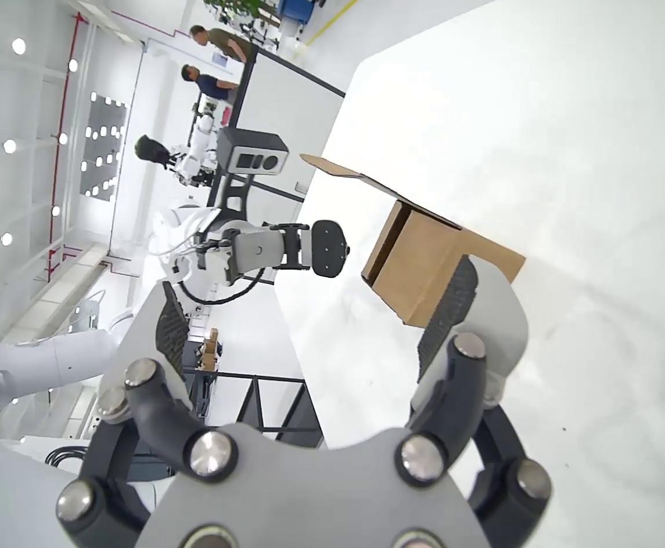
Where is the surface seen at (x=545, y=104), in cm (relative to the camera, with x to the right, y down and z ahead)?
(18.2, -14.5, 22.7)

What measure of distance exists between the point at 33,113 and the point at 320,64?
450.0 centimetres

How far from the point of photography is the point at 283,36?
12.528ft

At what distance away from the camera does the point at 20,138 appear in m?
3.63

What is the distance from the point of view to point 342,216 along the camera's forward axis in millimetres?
520

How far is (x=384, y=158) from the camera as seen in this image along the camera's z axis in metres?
0.44

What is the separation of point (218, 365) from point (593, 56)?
469.6 cm

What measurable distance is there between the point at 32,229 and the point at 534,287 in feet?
21.10

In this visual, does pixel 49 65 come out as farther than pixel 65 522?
Yes

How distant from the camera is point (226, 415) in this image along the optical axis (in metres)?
3.21

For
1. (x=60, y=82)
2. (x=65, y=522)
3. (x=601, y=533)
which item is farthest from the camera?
(x=60, y=82)

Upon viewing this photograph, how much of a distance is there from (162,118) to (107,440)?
6220 mm

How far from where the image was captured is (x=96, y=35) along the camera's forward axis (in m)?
4.00

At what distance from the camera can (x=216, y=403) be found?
370.3cm

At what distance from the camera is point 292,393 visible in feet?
6.34

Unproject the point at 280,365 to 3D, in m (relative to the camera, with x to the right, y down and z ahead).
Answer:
(-0.426, 0.721, 2.246)

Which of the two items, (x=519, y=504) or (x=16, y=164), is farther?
(x=16, y=164)
